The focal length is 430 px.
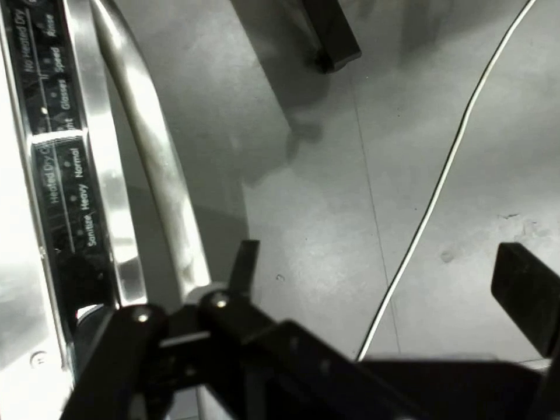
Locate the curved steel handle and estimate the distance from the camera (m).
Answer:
[156,151], 0.307 m

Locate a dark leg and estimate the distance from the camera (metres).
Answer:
(333, 35), 0.838 metres

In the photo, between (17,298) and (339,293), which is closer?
(17,298)

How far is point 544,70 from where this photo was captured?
0.890m

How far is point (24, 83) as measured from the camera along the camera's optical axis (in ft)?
0.759

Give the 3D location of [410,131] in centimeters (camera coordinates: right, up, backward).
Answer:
(28.2, 17.0, -91.2)

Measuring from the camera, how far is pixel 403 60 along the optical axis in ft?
2.975

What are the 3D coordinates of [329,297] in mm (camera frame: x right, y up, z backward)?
(108, -190, -926)

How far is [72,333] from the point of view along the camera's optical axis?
235mm

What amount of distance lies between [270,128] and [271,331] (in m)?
0.853

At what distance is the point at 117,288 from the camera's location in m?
0.246

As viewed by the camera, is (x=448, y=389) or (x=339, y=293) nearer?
(x=448, y=389)

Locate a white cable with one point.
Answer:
[451,158]

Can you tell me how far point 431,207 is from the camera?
0.911 meters

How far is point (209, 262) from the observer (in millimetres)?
935

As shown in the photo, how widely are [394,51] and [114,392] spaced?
94.6cm

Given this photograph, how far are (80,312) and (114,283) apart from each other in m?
0.022

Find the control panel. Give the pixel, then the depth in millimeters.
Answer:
(63,193), 239 millimeters

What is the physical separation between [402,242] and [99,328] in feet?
2.522

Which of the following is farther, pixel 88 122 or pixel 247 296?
pixel 88 122

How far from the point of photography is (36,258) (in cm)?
23.5
